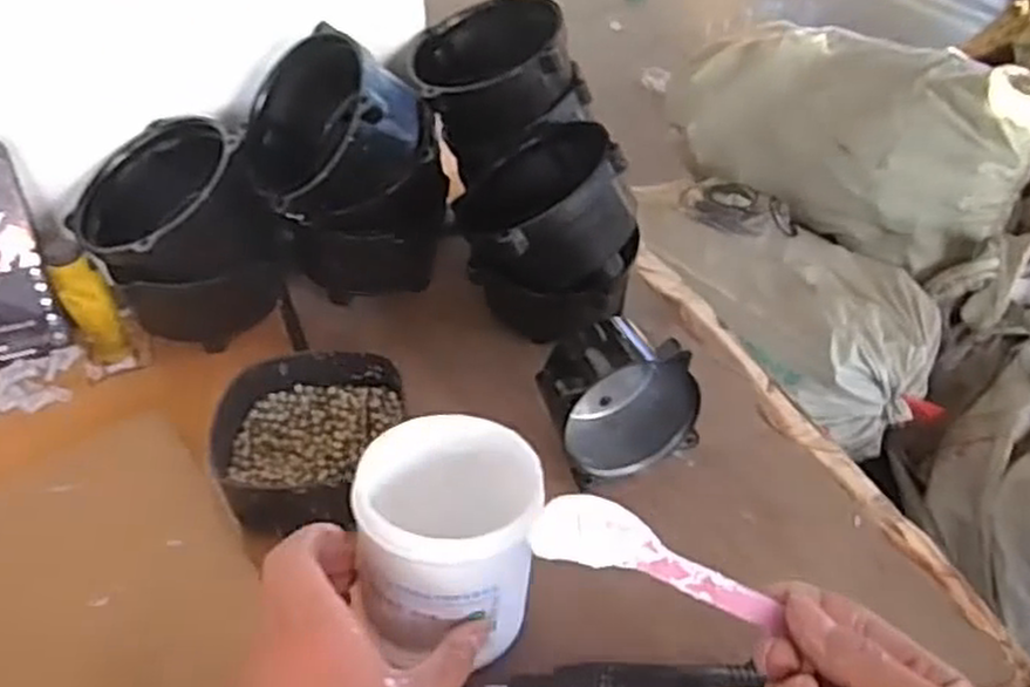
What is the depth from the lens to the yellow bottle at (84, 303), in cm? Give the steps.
Edge pixels: (53, 237), (125, 368)
Physical span across the line of sight ≈ 10.8 cm
Apparent span = √((125 - 53)² + (368 - 237)²) = 149 px
Focal length ≈ 880 px
Distance from the camera = focal length · physical span / apparent span = 880 · 10.8 / 149 = 63.8 cm
